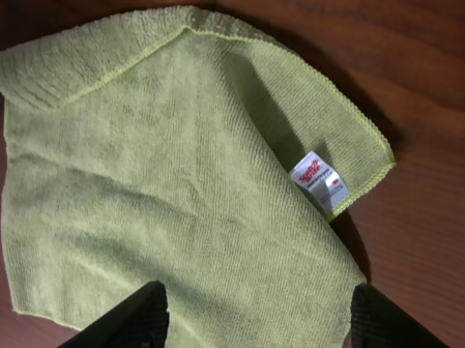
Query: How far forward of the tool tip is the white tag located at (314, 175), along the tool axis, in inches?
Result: approximately 4.8 inches
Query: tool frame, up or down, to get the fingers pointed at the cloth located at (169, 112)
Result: up
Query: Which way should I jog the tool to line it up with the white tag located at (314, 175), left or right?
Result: right
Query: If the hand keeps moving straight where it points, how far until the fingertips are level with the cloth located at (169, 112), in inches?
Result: approximately 5.8 inches
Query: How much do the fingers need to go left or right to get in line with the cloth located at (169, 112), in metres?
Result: left 0.059 metres
